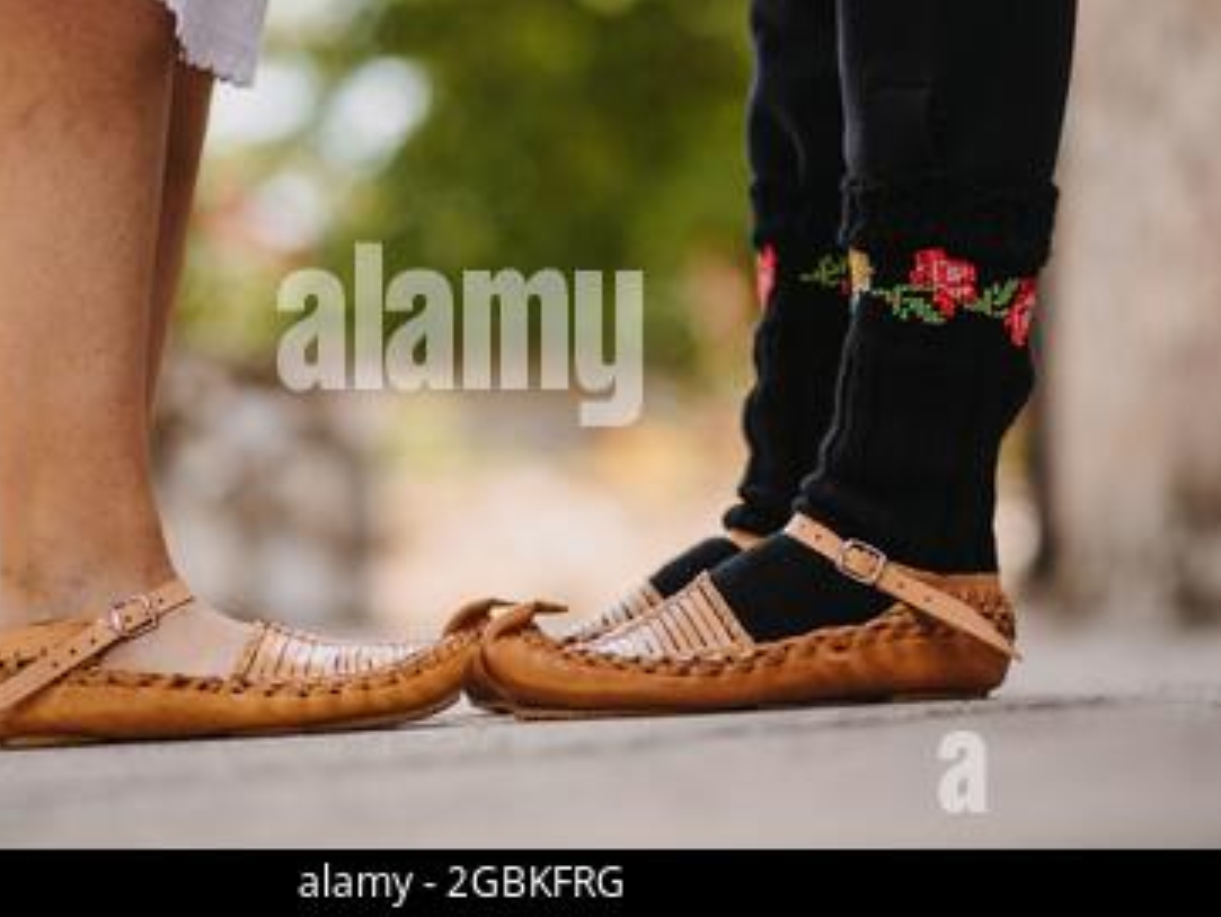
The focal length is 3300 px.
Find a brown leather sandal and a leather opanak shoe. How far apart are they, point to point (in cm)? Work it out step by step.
Brown leather sandal: at (211, 705), depth ~ 167.5 cm
Leather opanak shoe: at (762, 671), depth ~ 169.8 cm
Difference across the image ~ 28.2 cm
Depth difference = 169.8 - 167.5 = 2.3 cm
Straight-line distance = sqrt(difference across the image**2 + depth difference**2) = sqrt(28.2**2 + 2.3**2) = 28.3 cm
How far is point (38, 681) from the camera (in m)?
1.665
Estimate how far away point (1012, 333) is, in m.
1.722
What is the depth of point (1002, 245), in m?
1.702
